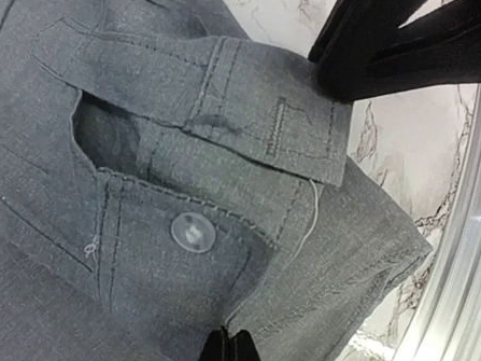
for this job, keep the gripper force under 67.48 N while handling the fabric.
Measure the width of the thing at <193, 232> from the image. Measure in cm. Round it. 4
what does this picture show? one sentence a close-up of a grey piece of clothing lying on a white marble-patterned surface, with black gripper parts at the edges.
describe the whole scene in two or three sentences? a grey garment with stitched seams, an opening and a pale button is spread over a white surface with dark marble-like veins. a loose light thread hangs off the fabric, and black gripper parts reach in from the top right and the bottom. a shiny whitish strip runs along the right edge.
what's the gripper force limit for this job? 67.48 N
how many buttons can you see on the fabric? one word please one
Which of these is closer to the viewer: the thing at <193, 232> or the metal rail at <479, 247>? thing at <193, 232>
